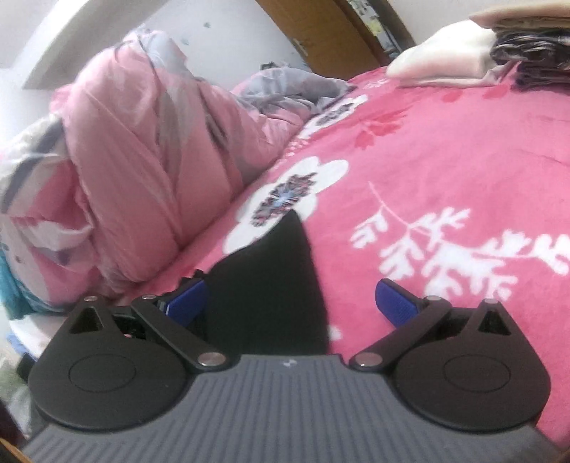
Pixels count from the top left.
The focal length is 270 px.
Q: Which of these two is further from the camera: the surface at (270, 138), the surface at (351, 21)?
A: The surface at (351, 21).
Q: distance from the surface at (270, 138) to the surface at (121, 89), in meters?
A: Approximately 0.387m.
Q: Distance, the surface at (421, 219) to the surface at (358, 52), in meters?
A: Approximately 2.638m.
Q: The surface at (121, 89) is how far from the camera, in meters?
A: Approximately 0.362m.
